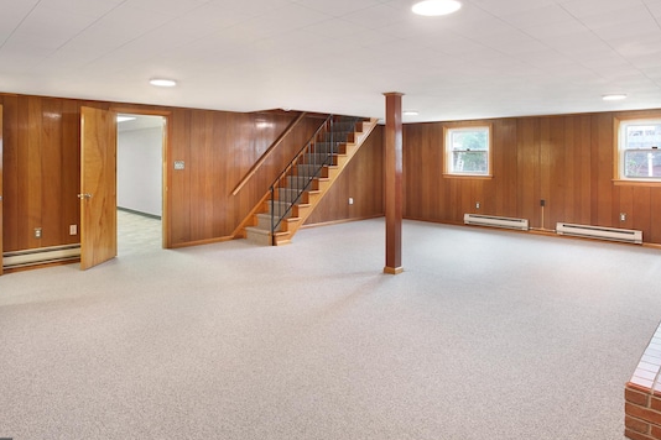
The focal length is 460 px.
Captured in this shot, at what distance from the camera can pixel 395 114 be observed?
17.8 ft

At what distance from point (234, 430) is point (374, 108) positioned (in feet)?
18.1

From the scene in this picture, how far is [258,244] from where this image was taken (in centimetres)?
749

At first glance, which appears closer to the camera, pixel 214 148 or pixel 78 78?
pixel 78 78

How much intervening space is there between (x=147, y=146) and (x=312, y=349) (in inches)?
356

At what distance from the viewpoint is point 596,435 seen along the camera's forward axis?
2.34 metres

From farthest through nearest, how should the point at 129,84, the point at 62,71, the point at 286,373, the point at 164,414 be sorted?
the point at 129,84
the point at 62,71
the point at 286,373
the point at 164,414

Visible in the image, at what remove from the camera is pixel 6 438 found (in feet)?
7.41

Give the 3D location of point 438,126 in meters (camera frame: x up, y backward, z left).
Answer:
(1.96, -9.60, -2.26)

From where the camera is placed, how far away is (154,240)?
779 cm

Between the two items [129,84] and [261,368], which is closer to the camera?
[261,368]

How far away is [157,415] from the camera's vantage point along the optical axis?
247 centimetres

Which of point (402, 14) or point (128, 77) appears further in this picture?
point (128, 77)

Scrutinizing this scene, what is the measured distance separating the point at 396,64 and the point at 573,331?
259 centimetres

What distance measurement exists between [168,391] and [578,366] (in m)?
2.60

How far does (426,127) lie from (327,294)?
6.16 m

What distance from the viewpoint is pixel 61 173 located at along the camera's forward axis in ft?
19.5

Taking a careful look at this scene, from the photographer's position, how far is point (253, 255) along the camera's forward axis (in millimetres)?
6600

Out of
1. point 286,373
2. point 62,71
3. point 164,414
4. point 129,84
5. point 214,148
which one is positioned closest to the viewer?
point 164,414

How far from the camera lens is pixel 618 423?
96.3 inches

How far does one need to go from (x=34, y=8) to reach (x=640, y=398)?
372 cm

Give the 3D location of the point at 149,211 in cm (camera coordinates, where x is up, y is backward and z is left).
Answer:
(20, -1094, 433)

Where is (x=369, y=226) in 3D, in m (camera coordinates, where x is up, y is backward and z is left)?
(-0.13, -9.27, -0.78)
